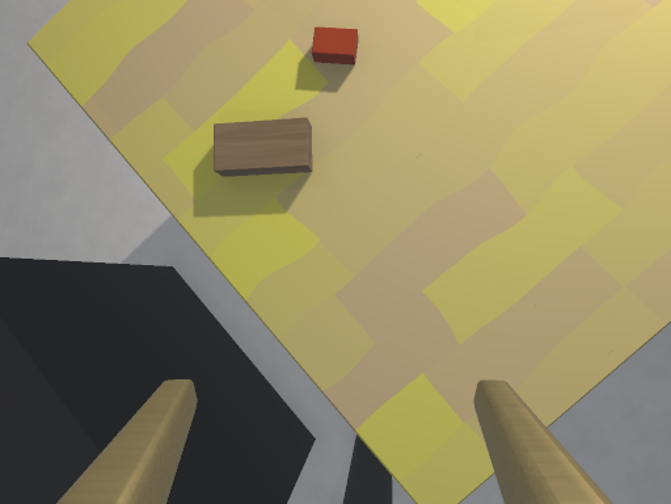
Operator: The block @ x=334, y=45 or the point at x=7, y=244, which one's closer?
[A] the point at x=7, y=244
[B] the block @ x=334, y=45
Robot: [B] the block @ x=334, y=45
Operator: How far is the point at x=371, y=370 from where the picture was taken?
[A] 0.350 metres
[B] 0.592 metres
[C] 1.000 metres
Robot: [A] 0.350 metres
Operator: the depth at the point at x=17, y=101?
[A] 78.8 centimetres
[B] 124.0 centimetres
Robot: [B] 124.0 centimetres
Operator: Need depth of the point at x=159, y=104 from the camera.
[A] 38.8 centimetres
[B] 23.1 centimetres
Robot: [A] 38.8 centimetres
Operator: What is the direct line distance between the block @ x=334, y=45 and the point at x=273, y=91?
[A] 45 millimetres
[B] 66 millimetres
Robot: [B] 66 millimetres
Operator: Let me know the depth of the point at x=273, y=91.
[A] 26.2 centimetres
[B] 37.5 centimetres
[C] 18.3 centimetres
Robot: [B] 37.5 centimetres
